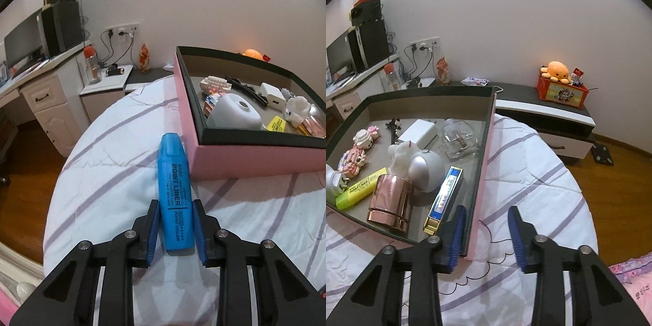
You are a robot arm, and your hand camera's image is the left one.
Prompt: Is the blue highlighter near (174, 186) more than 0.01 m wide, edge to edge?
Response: Yep.

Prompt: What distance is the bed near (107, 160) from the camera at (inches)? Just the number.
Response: 5.6

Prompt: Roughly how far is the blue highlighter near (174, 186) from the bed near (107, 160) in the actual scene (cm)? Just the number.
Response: 7.4

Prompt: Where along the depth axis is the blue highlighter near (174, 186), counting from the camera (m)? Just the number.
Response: 0.112

